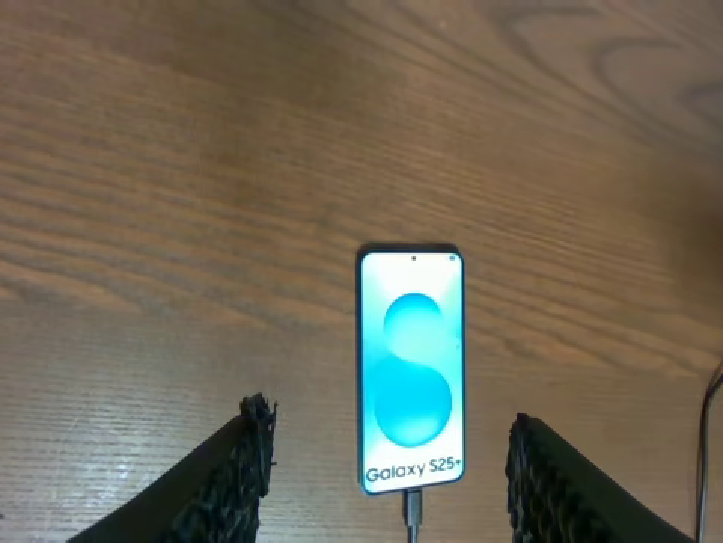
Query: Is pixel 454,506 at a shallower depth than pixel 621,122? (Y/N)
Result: Y
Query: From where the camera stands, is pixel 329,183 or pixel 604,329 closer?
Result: pixel 329,183
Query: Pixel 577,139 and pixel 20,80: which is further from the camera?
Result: pixel 577,139
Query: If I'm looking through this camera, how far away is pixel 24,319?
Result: about 10.5 inches
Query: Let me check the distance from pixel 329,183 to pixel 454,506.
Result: about 9.4 inches
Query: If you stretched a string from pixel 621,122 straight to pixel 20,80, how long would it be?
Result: about 16.5 inches
